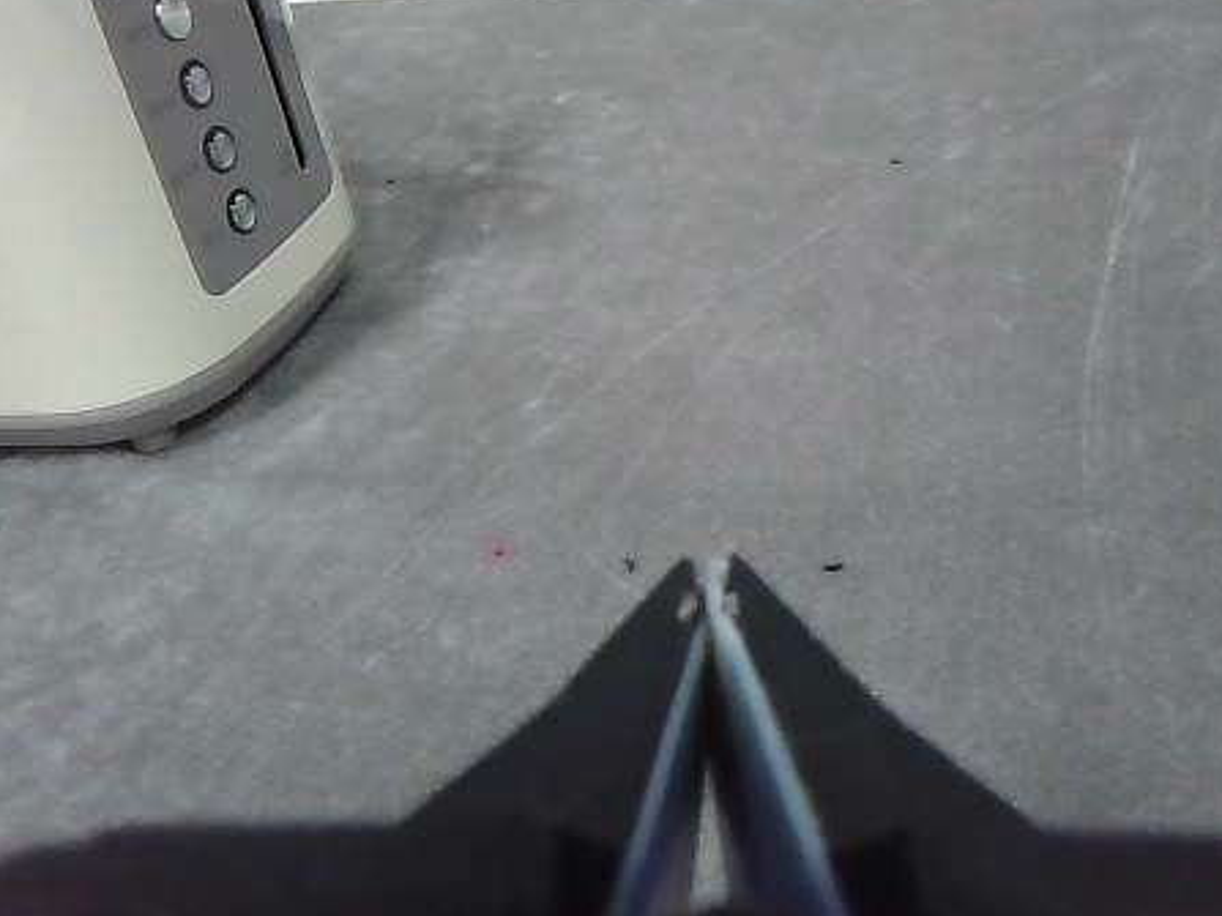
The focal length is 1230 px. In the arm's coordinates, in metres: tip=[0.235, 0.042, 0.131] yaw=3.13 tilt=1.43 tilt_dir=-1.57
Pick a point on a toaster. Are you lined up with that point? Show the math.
Toaster: pixel (47, 110)
Where the gripper would land if it went straight down: below the picture
Error right in the picture: about -0.178 m
Error up in the picture: about 0.221 m
Picture right, in the arm's axes = (cos(yaw), sin(yaw)) = (cos(3.13), sin(3.13)) = (-1.000, 0.012)
Picture up, in the arm's axes = (-sin(yaw), cos(yaw)) = (-0.012, -1.000)
Move = error right * picture right + error up * picture up = -0.178 * (-1.000, 0.012) + 0.221 * (-0.012, -1.000) = (0.175, -0.223) m
New position = tip + move = (0.235, 0.042) + (0.175, -0.223) = (0.410, -0.181) m
Length of the move = sqrt(0.175^2 + (-0.223)^2) = 0.283 m
Lined up (within 0.02 m)? 0.283 >= 0.02, so no
